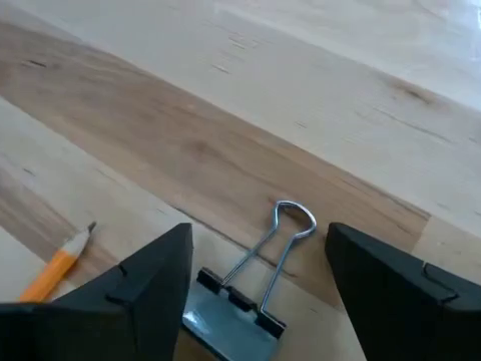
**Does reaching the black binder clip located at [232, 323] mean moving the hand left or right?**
Left

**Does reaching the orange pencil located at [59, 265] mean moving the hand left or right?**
Left

